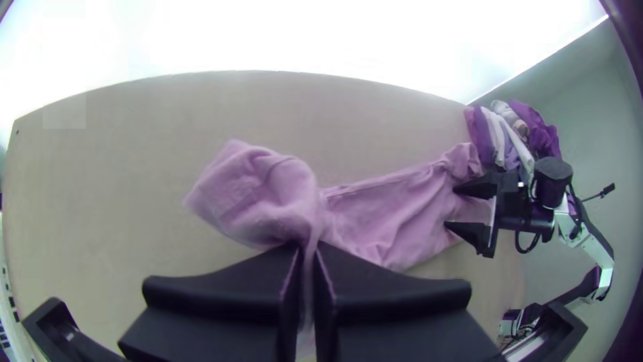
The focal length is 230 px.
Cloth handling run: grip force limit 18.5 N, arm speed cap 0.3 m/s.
Who's farther from the camera here, the point seen at [402, 220] or the point at [289, 214]? point seen at [402, 220]
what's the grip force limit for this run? The grip force limit is 18.5 N.
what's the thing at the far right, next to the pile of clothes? a white and black robot arm
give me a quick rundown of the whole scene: A pink piece of cloth is stretched over a plain beige table, with the near black gripper at one end and another robot arm's gripper by the other. A pile of purple and white fabric sits at the table's far right edge. The background is very bright along the top.
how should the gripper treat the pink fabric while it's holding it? Keep a firm but gentle grip and move slowly so the thin cloth doesn't stretch or slip.
Along the viewing direction, how far away is the point at [126, 178] (millimetres)? A rough figure will do. Digits only. 179
